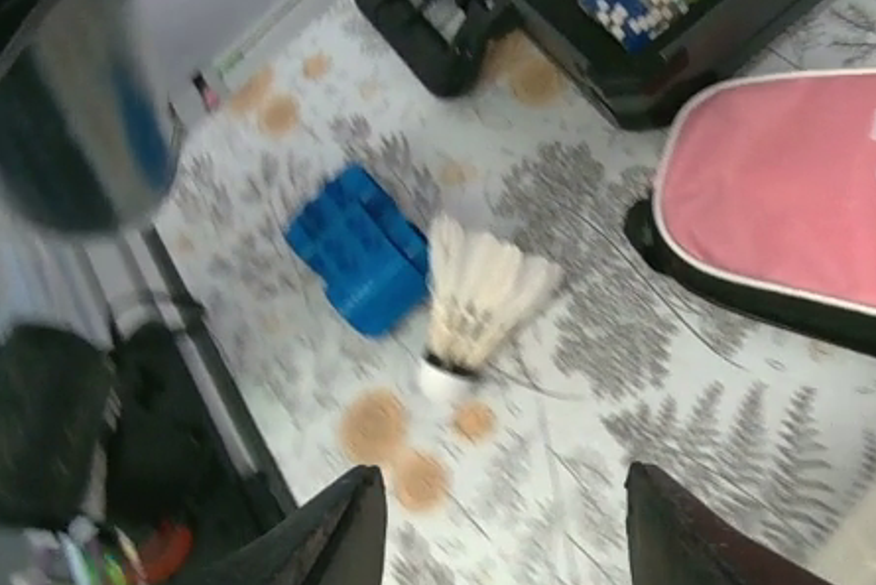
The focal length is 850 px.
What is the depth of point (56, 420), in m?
0.346
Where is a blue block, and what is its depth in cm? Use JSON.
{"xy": [359, 249], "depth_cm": 41.3}
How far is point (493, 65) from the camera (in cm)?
46.5
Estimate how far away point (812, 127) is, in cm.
36.0
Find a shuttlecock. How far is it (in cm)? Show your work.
Location: (477, 302)
Edge pixels: (432, 397), (502, 240)
Size in pixels = sqrt((502 - 432)^2 + (397 - 240)^2) = 172 px
Real size: about 8.2 cm
Distance from the camera = focal length * real size / size in pixels = 850 * 8.2 / 172 = 40.5 cm
